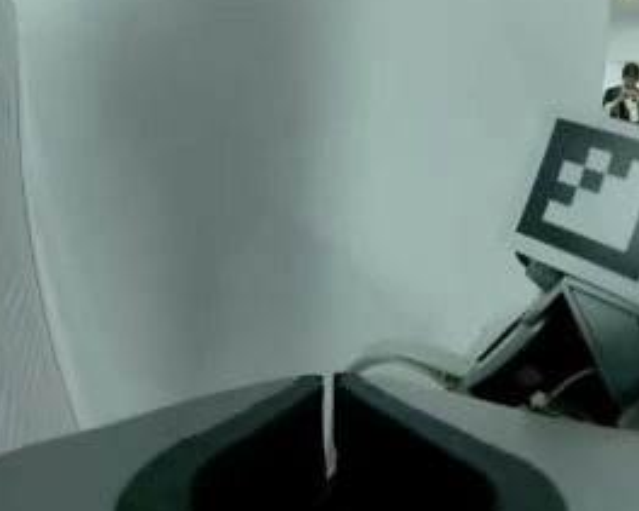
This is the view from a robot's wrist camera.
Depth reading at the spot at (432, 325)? 575 millimeters
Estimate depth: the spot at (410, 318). 532 millimeters
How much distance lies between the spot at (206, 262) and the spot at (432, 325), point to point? 391 millimeters
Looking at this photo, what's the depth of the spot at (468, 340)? 671 millimeters
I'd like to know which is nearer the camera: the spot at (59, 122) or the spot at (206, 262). The spot at (59, 122)
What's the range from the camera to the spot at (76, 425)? 303 millimeters
